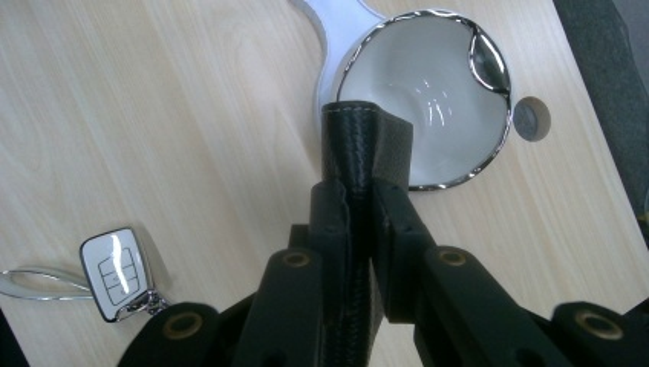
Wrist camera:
### distance camera the spot at pixel [282, 26]
Tell me briefly.
30.9 cm.

### depth of the spot at pixel [392, 280]
Answer in a sentence.
That's 7.7 cm.

### Which is farther away in this picture, the spot at pixel [634, 210] or the spot at pixel [256, 138]? Tell me briefly.
the spot at pixel [634, 210]

### I want to know how far the spot at pixel [279, 104] is from the camera. Answer in a sentence.
It's about 30.6 cm away.

### For the log: distance between the spot at pixel [392, 280] and the spot at pixel [634, 210]? Answer in a sentence.
The distance is about 153.7 cm.

### how far away is the spot at pixel [276, 57] from the camera in this shot
Tell me briefly.
30.7 cm from the camera.

